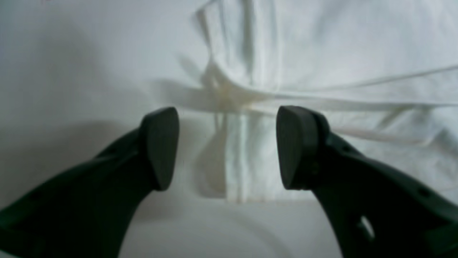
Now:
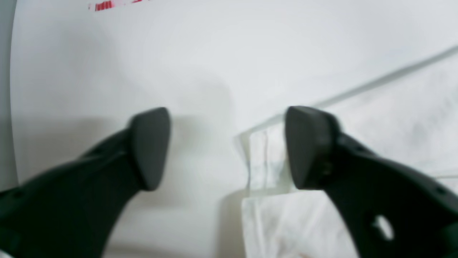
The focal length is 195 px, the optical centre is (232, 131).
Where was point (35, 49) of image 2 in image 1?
out of view
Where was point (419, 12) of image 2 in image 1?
out of view
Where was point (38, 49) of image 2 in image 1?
out of view
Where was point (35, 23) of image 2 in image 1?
out of view
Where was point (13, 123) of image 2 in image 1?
out of view
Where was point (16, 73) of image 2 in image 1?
out of view
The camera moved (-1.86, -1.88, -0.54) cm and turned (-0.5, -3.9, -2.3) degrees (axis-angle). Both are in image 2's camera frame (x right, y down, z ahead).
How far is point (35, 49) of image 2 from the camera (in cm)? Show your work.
In image 1: out of view, so can't triangulate
Depth by eye ≈ 25.2 cm
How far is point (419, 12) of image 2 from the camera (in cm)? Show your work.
In image 1: out of view, so can't triangulate
Depth by eye ≈ 16.0 cm
